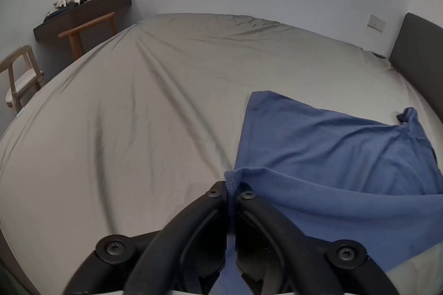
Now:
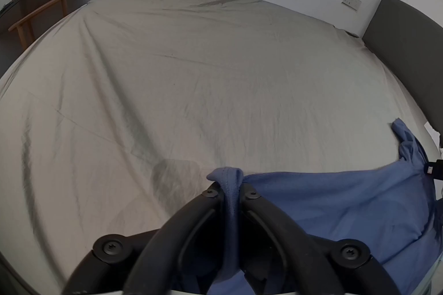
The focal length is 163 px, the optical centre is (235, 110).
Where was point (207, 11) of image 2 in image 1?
[248, 40]
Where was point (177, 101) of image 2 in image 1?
[232, 111]
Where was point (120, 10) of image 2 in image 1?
[171, 34]
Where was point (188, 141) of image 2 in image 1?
[241, 138]
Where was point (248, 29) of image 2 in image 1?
[283, 57]
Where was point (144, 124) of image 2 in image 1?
[209, 125]
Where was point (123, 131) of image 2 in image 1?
[193, 129]
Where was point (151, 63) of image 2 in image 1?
[209, 83]
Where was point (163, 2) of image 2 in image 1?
[209, 29]
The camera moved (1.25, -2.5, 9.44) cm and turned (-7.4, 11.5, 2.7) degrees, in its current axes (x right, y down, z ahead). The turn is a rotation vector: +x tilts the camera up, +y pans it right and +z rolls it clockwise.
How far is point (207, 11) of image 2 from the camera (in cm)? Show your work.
In image 1: (248, 40)
Lens distortion: too large to triangulate
Depth by eye ≈ 52.5 cm
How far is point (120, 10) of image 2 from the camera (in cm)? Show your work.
In image 1: (171, 34)
Lens distortion: too large to triangulate
Depth by eye ≈ 45.7 cm
